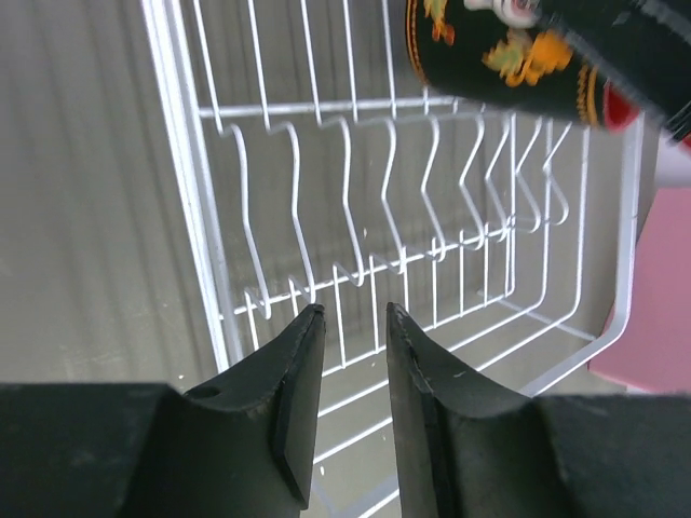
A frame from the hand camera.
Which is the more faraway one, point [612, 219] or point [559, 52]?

Point [612, 219].

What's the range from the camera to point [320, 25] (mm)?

261 mm.

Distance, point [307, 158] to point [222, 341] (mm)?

127 mm.

